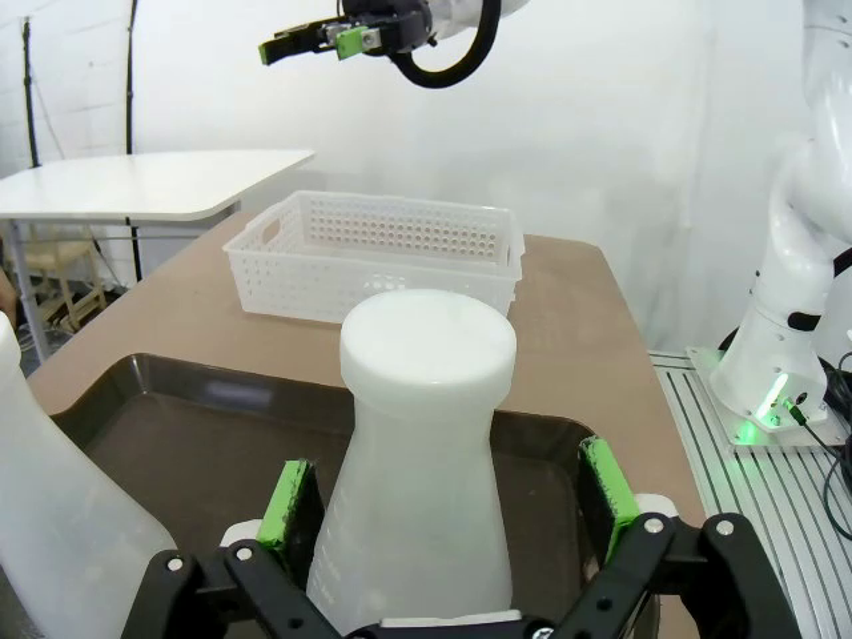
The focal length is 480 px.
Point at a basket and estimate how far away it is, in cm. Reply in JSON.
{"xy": [370, 238], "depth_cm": 62.2}
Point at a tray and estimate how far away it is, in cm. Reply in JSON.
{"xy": [161, 420], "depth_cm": 33.1}
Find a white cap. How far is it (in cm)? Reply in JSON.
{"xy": [9, 352], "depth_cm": 12.2}
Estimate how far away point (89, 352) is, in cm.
39.5
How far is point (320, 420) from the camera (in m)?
0.340
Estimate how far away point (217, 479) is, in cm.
29.0
